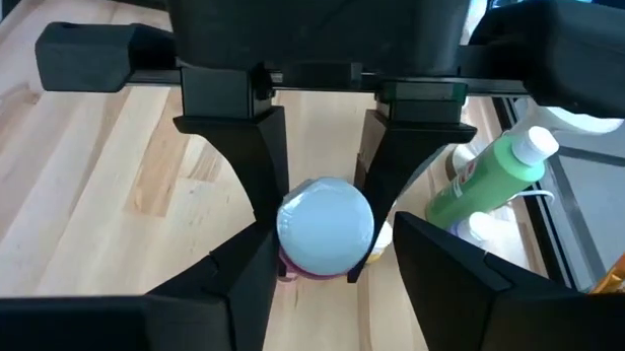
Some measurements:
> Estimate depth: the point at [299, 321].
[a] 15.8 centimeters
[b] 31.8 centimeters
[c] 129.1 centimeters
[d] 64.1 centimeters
b
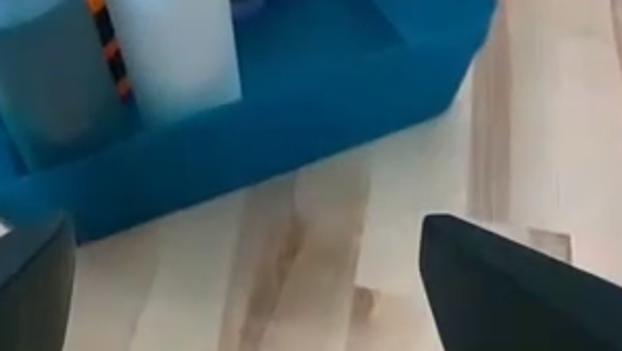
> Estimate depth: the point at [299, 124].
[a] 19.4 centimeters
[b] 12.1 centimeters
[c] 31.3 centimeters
c
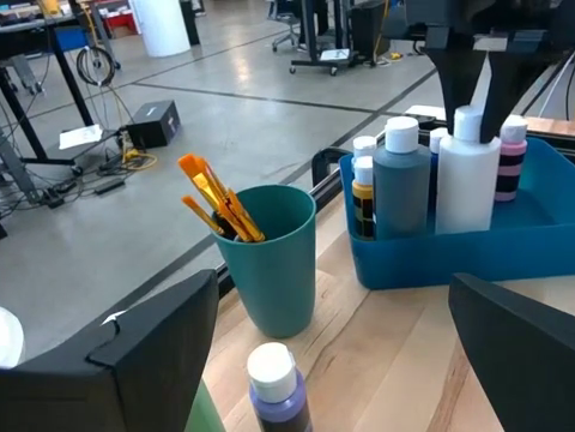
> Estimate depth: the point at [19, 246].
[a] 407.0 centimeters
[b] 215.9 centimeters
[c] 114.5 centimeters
b
